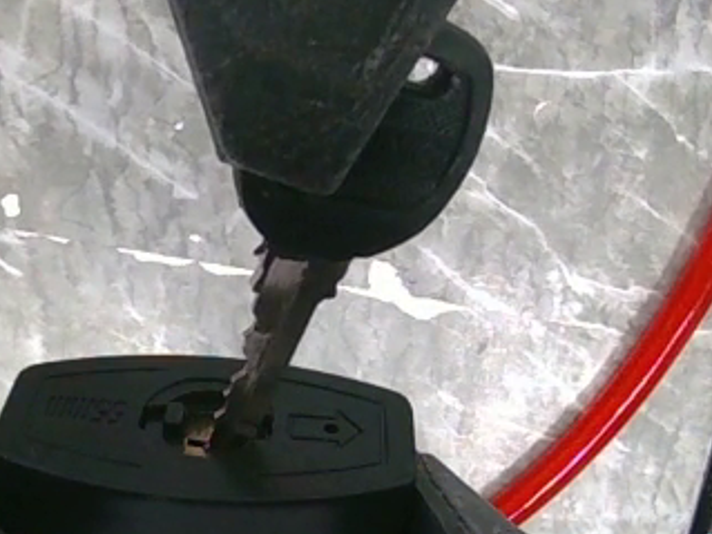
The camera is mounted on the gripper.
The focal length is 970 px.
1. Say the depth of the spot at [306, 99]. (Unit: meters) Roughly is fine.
Depth: 0.09 m.
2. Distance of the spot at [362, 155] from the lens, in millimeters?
Its depth is about 103 mm.
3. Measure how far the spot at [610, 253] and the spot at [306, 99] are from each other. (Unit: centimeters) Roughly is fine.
The distance is about 27 cm.
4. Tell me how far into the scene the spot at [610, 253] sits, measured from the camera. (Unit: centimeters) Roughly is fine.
Roughly 34 cm from the viewpoint.
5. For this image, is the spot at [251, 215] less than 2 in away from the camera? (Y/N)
N
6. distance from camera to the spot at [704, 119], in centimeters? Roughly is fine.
Approximately 34 cm.
